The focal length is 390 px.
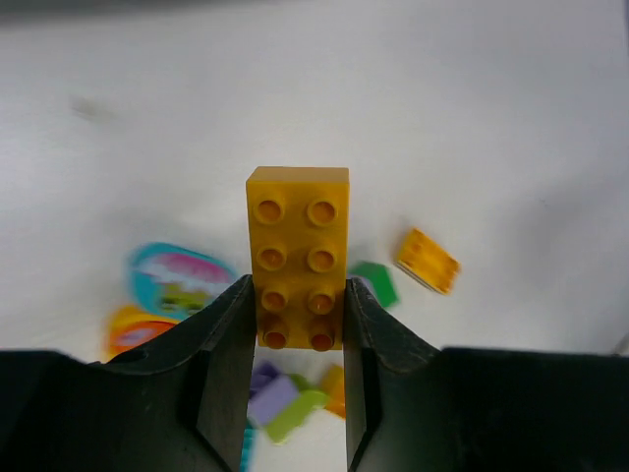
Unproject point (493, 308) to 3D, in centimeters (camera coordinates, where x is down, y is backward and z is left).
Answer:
(6.7, -38.8, -18.6)

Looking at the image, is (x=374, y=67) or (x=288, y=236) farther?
(x=374, y=67)

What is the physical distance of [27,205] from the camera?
203 mm

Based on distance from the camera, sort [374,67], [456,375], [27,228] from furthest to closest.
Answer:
[374,67] > [27,228] > [456,375]

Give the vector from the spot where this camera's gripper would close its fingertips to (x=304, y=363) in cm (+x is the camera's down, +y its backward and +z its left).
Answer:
(7.4, -13.9, -0.1)

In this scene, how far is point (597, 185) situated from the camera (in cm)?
46.8

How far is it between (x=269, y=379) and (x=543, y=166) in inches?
14.45

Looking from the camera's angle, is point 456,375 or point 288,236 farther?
point 288,236

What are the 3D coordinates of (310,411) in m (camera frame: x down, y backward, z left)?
(0.114, -0.257, 0.000)

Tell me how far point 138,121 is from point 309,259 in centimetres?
16.2

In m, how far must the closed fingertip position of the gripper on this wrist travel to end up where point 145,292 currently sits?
0.099

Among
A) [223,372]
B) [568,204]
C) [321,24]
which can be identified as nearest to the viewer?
[223,372]

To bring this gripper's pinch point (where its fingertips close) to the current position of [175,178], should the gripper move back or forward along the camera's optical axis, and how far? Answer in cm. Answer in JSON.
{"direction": "forward", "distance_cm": 8.8}

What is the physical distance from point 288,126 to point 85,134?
12.6cm

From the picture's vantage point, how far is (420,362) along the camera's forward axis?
7.2cm

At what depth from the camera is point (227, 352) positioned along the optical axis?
9.6 centimetres

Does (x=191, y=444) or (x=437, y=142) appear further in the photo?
(x=437, y=142)

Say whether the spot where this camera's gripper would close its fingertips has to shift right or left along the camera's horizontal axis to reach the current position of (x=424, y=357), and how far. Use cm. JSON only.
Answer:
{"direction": "right", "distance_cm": 2.8}

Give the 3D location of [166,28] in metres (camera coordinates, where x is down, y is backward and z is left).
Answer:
(-0.129, -0.229, 0.087)

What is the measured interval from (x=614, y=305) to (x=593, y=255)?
9.3 cm

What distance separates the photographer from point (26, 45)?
198 millimetres

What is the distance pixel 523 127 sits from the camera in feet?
1.291

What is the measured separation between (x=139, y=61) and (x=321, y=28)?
13.2cm

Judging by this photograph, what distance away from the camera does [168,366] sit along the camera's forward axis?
0.066 meters

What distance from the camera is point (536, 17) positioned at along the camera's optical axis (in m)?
0.394

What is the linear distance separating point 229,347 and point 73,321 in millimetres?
164

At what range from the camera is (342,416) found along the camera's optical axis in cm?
28.1
